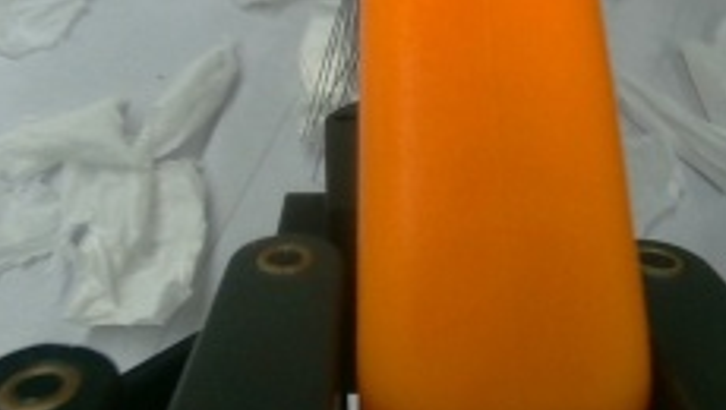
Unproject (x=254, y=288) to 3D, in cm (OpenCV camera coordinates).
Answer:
(-1.2, 1.0, 7.8)

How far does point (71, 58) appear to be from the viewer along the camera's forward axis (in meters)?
0.212

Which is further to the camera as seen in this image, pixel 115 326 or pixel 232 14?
pixel 232 14

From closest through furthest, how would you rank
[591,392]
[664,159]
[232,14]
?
1. [591,392]
2. [664,159]
3. [232,14]

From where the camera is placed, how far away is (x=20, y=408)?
0.202 feet

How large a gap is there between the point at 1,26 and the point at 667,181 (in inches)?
7.98

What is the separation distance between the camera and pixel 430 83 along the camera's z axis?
69 mm

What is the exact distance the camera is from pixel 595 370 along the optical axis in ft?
0.200

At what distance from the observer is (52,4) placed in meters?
0.218

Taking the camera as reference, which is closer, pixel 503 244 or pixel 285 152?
pixel 503 244

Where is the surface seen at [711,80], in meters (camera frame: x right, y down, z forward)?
(0.097, -0.035, 0.188)

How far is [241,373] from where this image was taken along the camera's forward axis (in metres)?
0.064

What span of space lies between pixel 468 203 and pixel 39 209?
16.3cm

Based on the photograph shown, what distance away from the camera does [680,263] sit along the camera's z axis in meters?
0.082

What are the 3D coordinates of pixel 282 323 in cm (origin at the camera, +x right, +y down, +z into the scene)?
(-0.8, 1.2, 7.1)

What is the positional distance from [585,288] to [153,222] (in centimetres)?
14.5

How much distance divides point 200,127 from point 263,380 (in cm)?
14.5

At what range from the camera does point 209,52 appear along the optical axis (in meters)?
0.207

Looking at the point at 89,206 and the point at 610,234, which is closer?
the point at 610,234

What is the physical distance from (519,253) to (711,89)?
15.3cm

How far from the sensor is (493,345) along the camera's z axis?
6.1cm

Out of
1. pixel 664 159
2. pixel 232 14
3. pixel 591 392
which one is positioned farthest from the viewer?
pixel 232 14
